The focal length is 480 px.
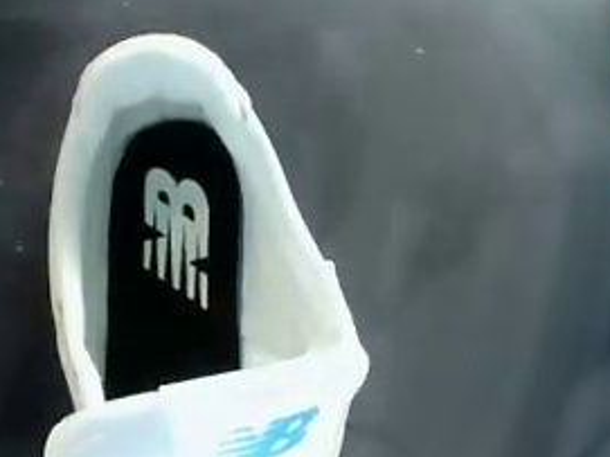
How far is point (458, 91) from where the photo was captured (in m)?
0.300

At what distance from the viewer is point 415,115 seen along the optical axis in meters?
0.284

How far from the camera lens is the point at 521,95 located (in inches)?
12.52

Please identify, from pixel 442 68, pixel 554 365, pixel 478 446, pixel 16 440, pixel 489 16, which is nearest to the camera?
pixel 16 440

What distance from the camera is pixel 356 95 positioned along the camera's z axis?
276 millimetres

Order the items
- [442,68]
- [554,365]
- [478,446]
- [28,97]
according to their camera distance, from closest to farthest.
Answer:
[28,97] < [478,446] < [554,365] < [442,68]

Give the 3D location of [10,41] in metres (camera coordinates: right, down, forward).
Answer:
(-0.166, -0.123, 0.231)

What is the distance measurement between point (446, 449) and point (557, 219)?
6.81 inches

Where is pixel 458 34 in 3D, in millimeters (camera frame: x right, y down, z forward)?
(115, -143, 315)

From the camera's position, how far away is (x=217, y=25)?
0.868 feet

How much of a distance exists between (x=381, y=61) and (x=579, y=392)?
9.98 inches

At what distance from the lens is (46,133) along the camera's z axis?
224 millimetres

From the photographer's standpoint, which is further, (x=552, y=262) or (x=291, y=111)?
(x=552, y=262)

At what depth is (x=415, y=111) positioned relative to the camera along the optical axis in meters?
0.285

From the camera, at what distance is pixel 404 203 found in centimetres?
26.7

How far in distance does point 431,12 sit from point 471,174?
0.125m

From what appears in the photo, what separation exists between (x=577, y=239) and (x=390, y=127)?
160 millimetres

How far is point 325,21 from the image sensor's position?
0.935ft

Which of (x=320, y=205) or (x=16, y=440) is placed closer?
(x=16, y=440)

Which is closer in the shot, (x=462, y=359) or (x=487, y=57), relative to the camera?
(x=462, y=359)

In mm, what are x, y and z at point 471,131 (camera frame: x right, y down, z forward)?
(110, -66, 294)

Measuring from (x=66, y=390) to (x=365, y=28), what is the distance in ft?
0.913

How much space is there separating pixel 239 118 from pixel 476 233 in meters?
0.187
